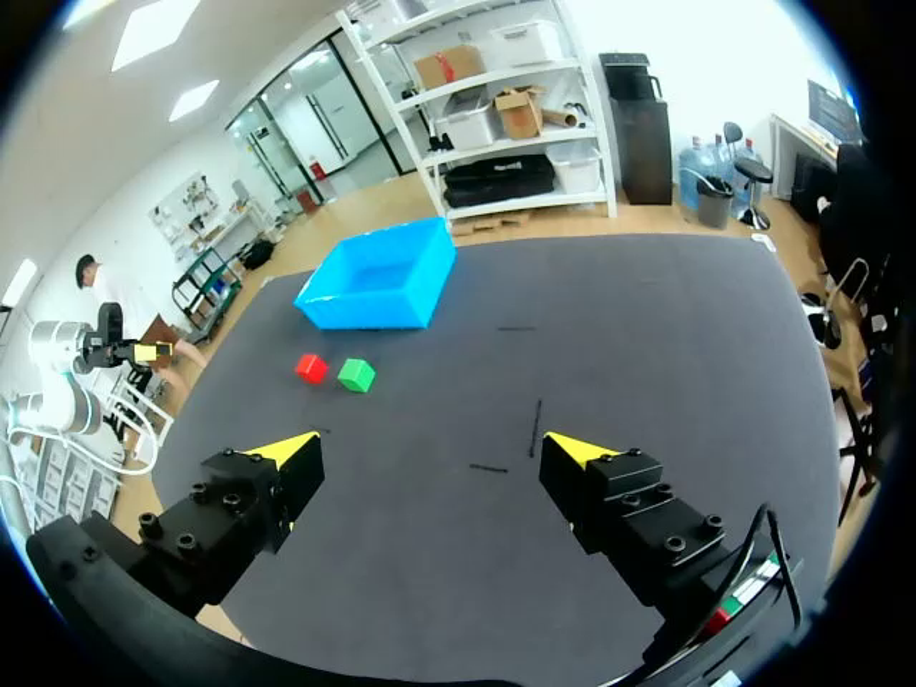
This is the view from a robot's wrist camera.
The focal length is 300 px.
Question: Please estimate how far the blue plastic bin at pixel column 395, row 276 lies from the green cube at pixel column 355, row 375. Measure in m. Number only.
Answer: 0.218

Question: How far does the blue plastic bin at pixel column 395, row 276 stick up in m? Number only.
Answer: 0.073

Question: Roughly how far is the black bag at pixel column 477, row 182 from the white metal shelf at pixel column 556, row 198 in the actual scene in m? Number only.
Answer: 0.525

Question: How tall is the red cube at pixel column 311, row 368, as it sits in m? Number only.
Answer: 0.027

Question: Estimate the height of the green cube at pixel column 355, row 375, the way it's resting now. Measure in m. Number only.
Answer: 0.027

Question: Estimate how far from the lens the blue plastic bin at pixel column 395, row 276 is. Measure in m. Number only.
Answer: 0.515

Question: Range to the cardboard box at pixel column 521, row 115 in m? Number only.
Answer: 1.231

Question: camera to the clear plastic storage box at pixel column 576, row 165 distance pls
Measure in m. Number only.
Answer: 1.380

